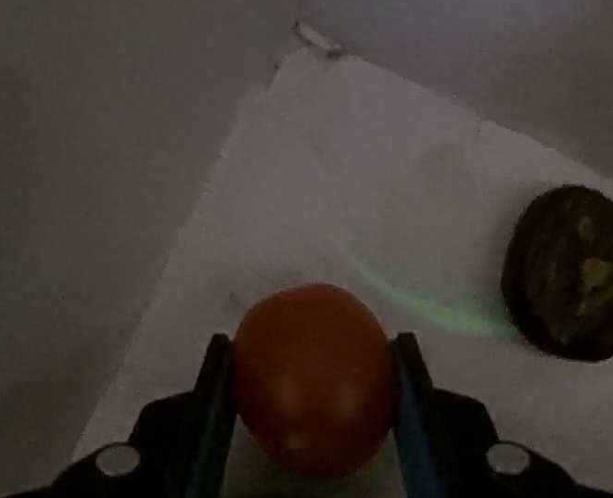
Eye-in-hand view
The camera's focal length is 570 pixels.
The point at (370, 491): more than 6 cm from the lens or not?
yep

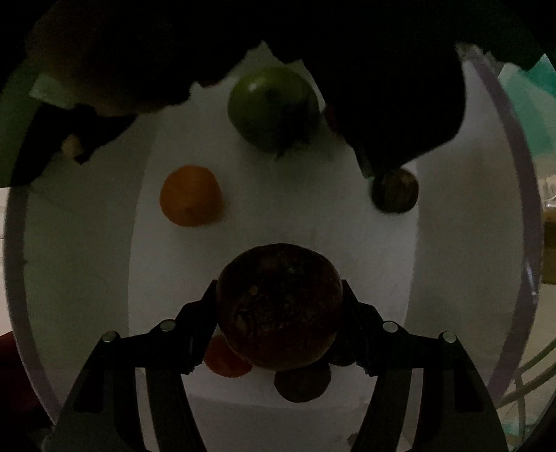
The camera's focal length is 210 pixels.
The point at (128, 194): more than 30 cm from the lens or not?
nope

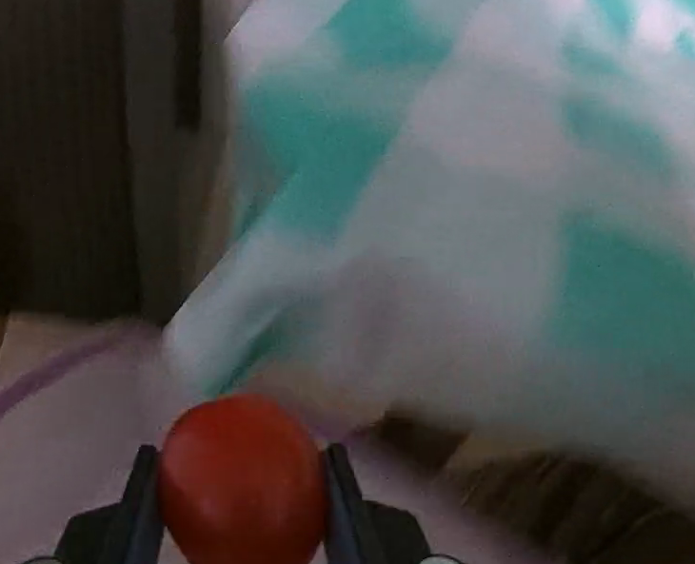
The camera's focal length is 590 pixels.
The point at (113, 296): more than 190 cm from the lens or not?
nope

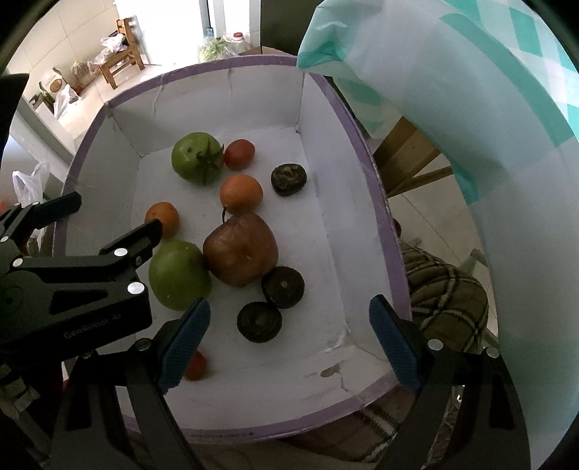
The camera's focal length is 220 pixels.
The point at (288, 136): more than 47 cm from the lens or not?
nope

